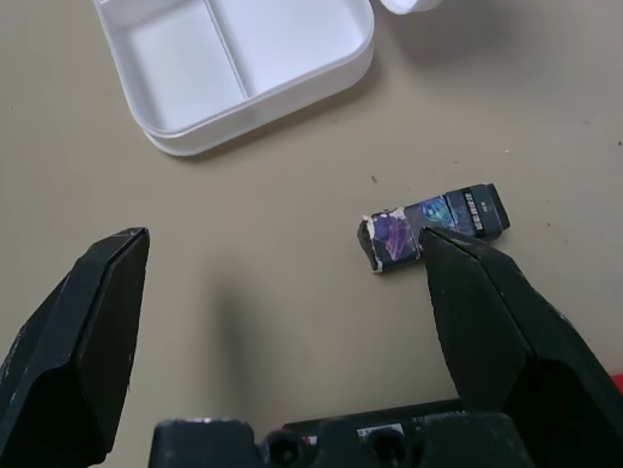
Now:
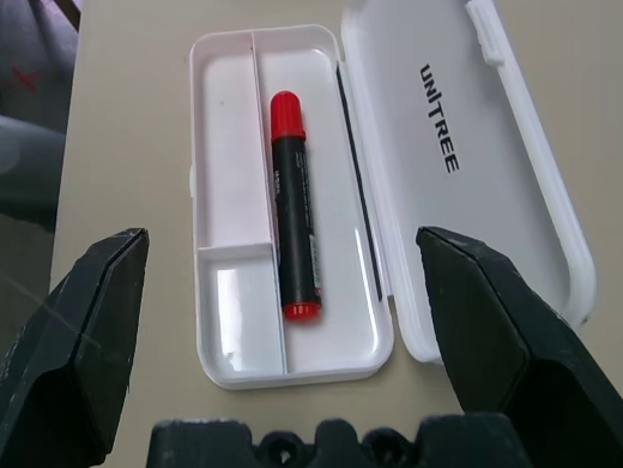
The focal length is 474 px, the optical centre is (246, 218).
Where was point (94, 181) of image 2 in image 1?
out of view
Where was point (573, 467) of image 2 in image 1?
on the gripper
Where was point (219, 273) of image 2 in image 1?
[138, 31]
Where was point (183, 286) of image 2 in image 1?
[101, 63]
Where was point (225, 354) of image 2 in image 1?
[171, 116]
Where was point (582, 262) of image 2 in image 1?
out of view
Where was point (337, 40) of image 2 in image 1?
out of view
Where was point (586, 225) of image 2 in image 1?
out of view
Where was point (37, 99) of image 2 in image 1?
out of view
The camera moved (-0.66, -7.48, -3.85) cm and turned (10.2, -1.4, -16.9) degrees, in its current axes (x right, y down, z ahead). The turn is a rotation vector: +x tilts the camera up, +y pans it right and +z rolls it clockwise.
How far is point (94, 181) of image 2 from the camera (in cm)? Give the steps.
Match in image 1: out of view, so can't triangulate
Depth by eye ≈ 26.4 cm
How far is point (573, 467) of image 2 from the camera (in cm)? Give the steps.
Match in image 1: it moves with the camera, so can't triangulate
Depth by eye ≈ 7.1 cm
